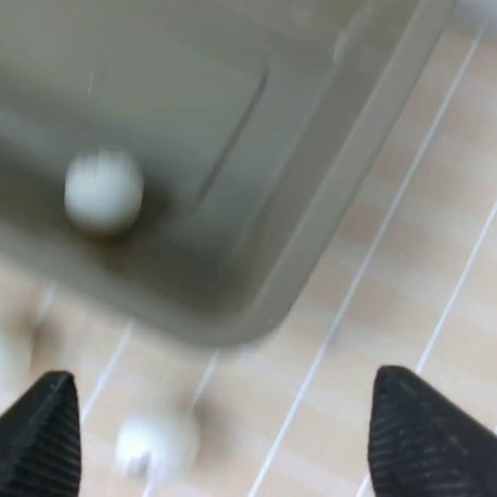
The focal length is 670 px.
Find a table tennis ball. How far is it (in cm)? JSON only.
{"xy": [102, 177], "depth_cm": 32.4}
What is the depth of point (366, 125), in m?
0.265
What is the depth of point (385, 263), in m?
0.348
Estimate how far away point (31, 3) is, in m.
0.373
